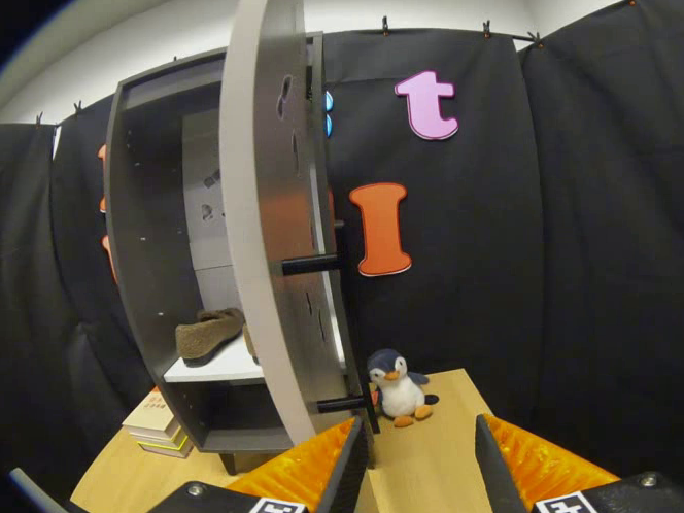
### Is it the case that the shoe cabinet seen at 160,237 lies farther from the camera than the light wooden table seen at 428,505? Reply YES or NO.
YES.

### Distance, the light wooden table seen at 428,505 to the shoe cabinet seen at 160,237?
About 784 mm.

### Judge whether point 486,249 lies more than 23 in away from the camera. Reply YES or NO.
YES.

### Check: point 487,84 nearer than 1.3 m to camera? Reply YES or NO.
YES.

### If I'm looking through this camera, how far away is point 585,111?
It's 678 mm away.

